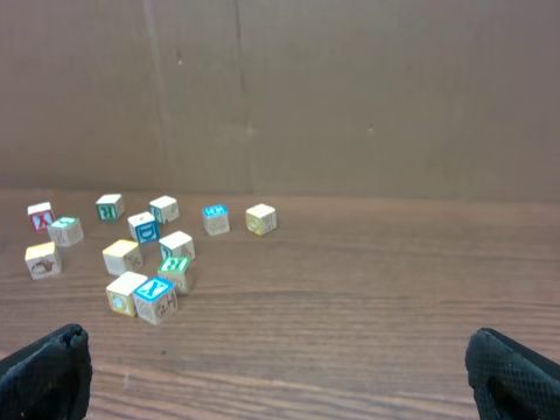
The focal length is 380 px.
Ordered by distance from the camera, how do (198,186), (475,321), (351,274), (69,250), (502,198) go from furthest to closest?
(198,186)
(502,198)
(69,250)
(351,274)
(475,321)

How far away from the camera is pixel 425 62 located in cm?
52.3

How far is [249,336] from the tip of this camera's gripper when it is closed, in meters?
0.274

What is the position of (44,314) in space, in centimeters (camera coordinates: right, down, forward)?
(-24.5, 10.9, 39.7)

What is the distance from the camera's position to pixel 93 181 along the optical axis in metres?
0.713

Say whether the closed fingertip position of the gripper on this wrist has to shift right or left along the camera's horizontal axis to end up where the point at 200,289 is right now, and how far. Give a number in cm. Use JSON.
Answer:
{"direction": "left", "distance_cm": 9.0}

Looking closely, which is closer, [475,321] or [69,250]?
[475,321]

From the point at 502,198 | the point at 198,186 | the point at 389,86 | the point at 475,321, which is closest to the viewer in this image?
the point at 475,321

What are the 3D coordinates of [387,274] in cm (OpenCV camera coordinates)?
(12.3, 7.4, 43.0)

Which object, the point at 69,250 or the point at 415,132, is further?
the point at 415,132

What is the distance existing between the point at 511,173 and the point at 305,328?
0.424 m

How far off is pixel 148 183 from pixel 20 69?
284 millimetres

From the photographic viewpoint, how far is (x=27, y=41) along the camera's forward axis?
24.44 inches

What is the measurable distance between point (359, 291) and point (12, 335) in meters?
0.351

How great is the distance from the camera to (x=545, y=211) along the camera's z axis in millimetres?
550

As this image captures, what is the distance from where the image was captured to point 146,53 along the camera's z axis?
1.924 ft

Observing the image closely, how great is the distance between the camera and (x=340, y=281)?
42.1 centimetres

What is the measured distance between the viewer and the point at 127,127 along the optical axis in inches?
25.59

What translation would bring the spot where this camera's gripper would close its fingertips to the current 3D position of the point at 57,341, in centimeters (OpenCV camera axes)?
(-5.0, -0.6, -1.3)

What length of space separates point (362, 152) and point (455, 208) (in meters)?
0.166

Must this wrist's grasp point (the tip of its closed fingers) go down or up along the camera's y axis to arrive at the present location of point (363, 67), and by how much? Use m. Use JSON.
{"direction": "up", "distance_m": 0.240}

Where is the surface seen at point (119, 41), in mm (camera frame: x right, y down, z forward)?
(-249, -261, 587)

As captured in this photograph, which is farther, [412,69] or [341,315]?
[412,69]

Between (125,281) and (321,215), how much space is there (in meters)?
0.293

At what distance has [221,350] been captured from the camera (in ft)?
1.113

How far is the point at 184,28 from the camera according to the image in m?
0.559

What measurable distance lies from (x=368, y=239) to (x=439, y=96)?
23.6cm
